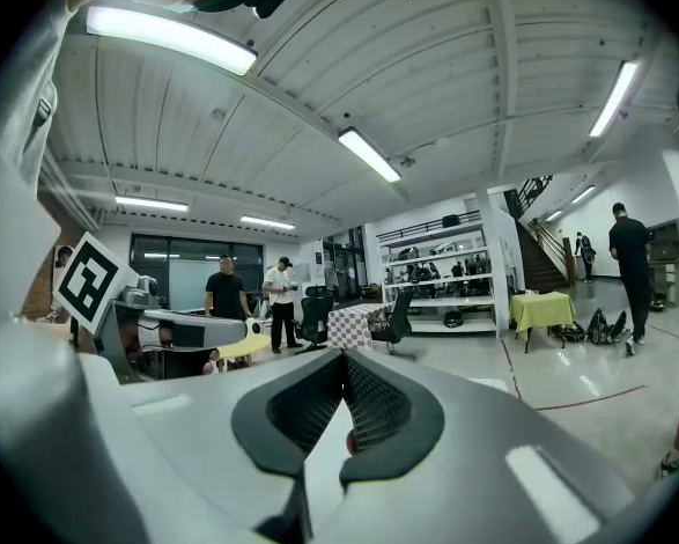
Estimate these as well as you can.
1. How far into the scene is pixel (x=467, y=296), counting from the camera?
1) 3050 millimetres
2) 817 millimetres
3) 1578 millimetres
1
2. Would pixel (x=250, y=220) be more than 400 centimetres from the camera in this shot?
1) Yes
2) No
2
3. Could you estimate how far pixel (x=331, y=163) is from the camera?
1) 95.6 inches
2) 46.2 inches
1
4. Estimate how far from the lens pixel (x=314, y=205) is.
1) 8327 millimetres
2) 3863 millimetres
2
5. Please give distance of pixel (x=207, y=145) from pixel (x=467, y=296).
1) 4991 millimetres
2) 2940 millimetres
1
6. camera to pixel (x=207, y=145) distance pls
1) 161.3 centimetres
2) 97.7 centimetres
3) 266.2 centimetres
1
